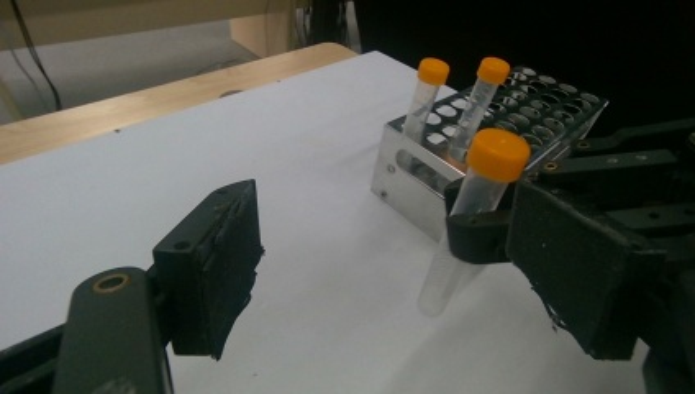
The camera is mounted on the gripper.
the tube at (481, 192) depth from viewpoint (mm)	143
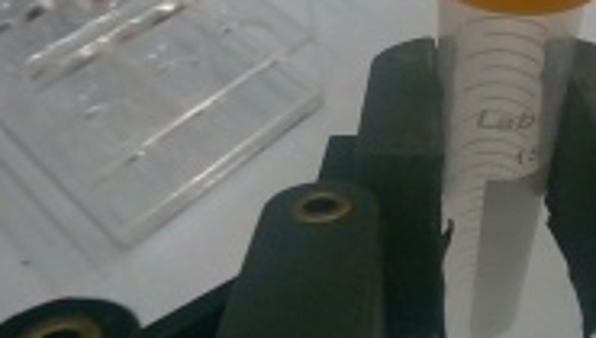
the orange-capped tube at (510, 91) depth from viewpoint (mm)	70
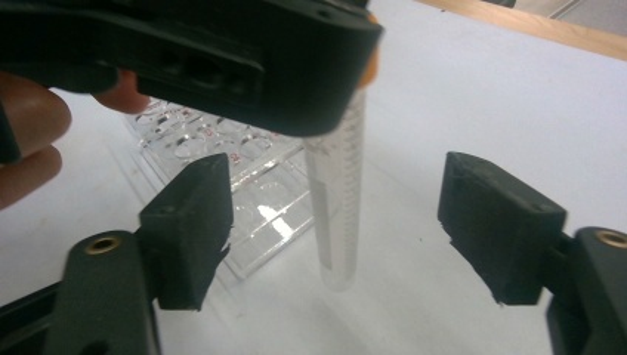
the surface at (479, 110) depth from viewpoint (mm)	267
